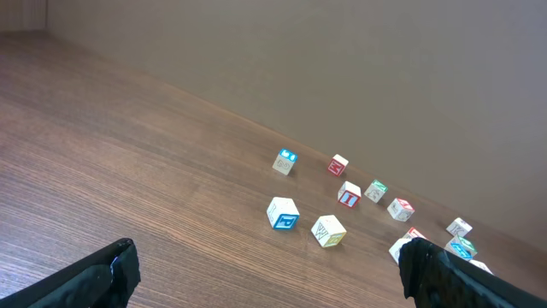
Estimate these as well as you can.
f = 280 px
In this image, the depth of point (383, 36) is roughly 52.1cm.
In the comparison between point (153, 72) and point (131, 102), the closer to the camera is point (131, 102).
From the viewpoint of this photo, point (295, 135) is 63.6cm away.
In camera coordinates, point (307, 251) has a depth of 35.5cm.
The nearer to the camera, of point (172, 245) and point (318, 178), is point (172, 245).
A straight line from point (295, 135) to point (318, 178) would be 14.2cm long.
